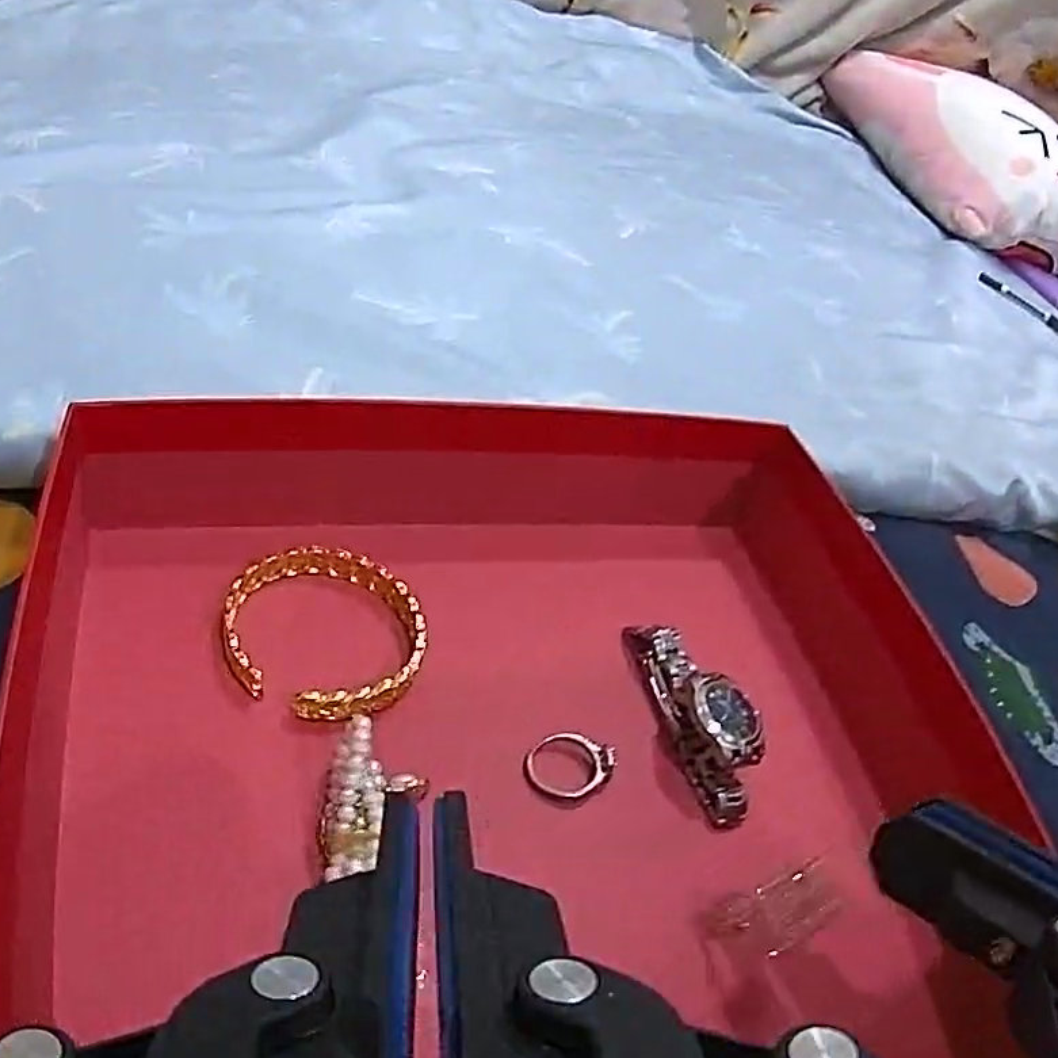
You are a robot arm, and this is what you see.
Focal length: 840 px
What's the camera's distance to the light blue quilt @ <290, 194>? Measure in inches. A rough figure will do. Reply in plain English.
About 15 inches from the camera.
How broad is the silver watch @ <703, 722>? Measure in inches. A rough figure will do. Reply in plain English.
About 1 inch.
depth of the shallow red tray @ <426, 417>
Measure in inches. A rough figure will do. Reply in plain English.
I'd say 10 inches.
What's the depth of the pink plush @ <1008, 167> in this frame? Measure in inches. A rough figure will do. Reply in plain English.
25 inches.
